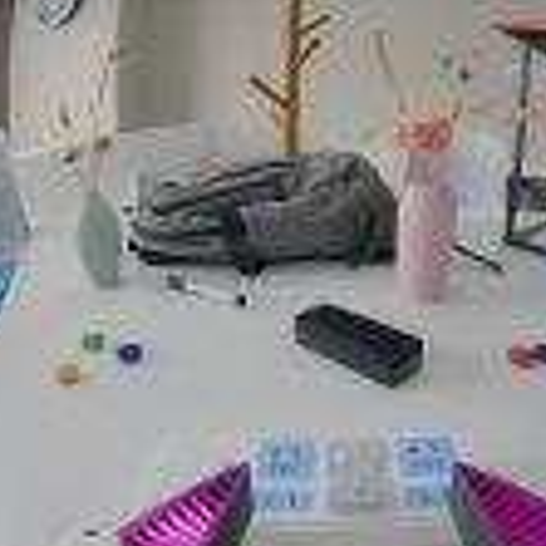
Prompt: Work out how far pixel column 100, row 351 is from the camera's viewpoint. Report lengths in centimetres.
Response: 46.8 centimetres.

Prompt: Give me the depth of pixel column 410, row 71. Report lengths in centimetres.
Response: 238.1 centimetres.

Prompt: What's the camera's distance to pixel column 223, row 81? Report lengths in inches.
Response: 102.5 inches.

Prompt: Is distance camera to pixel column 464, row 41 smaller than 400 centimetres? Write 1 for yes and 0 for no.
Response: 1

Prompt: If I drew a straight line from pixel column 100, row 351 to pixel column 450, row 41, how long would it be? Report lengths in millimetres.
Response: 2677 millimetres.

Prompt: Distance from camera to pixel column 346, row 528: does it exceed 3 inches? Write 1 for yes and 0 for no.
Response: 1

